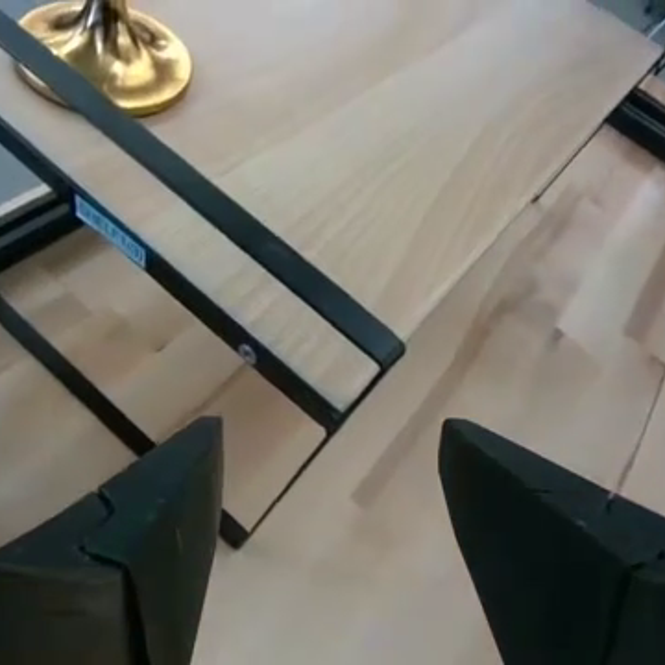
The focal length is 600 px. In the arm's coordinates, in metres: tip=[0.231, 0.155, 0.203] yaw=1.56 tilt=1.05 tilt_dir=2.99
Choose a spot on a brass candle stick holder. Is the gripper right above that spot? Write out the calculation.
Brass candle stick holder: at (113, 43)
Spot straight below the gripper: (190, 664)
Error right in the picture ≈ -0.069 m
Error up in the picture ≈ 0.165 m
Picture right, in the arm's axes = (cos(yaw), sin(yaw)) = (cos(1.56), sin(1.56)) = (0.011, 1.000)
Picture up, in the arm's axes = (-sin(yaw), cos(yaw)) = (-1.000, 0.011)
Move = error right · picture right + error up · picture up = -0.069 · (0.011, 1.000) + 0.165 · (-1.000, 0.011) = (-0.166, -0.067) m
Goal = tip + move = (0.231, 0.155) + (-0.166, -0.067) = (0.065, 0.088) m
Length of the move = √((-0.166)² + (-0.067)²) = 0.179 m
Lined up (within 0.02 m)? 0.179 ≥ 0.02, so no
